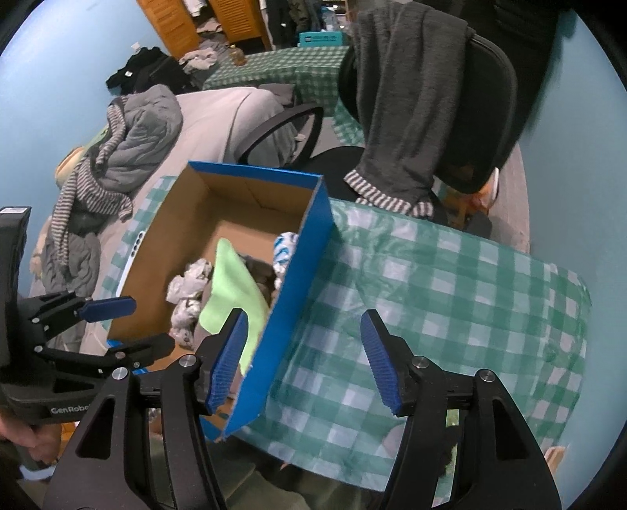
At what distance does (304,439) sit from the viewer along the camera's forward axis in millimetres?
249

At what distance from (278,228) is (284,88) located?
4.294 ft

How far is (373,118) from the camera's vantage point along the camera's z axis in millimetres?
521

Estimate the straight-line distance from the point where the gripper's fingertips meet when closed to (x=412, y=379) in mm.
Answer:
71

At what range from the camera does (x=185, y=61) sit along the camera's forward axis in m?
1.395

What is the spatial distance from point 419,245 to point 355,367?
184 millimetres

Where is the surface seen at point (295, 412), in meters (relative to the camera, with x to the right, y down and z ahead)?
(-0.010, 0.206, 0.266)

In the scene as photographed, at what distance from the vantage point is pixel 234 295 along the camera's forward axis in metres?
0.285

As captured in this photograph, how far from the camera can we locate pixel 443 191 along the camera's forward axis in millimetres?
771

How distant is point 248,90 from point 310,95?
0.458m

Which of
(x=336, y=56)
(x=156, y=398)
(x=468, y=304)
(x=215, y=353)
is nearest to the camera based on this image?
(x=156, y=398)

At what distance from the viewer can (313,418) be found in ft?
0.849

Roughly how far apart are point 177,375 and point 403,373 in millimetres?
77

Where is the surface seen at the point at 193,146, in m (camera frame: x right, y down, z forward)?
(-0.478, -0.468, 0.909)

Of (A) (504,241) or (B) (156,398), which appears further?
(A) (504,241)

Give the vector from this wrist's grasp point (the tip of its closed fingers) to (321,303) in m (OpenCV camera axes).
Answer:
(0.024, 0.029, 0.183)

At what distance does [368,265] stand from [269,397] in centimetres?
22.4

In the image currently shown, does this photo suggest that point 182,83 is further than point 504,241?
Yes

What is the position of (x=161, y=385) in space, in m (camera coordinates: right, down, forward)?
(-0.046, 0.043, 0.061)

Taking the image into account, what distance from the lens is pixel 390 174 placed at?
0.576 metres

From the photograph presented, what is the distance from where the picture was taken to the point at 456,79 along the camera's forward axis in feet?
0.983

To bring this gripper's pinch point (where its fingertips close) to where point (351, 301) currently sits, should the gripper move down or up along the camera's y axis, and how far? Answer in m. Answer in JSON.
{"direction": "down", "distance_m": 0.025}

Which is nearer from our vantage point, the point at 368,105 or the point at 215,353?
the point at 215,353

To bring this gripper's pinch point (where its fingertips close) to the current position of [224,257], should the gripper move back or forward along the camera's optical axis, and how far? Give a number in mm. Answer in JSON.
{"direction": "forward", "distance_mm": 151}

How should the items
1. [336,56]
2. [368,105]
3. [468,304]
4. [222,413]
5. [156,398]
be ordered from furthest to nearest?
1. [336,56]
2. [368,105]
3. [468,304]
4. [222,413]
5. [156,398]

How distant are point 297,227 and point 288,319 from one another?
0.144 m

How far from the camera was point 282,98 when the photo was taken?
123.6 cm
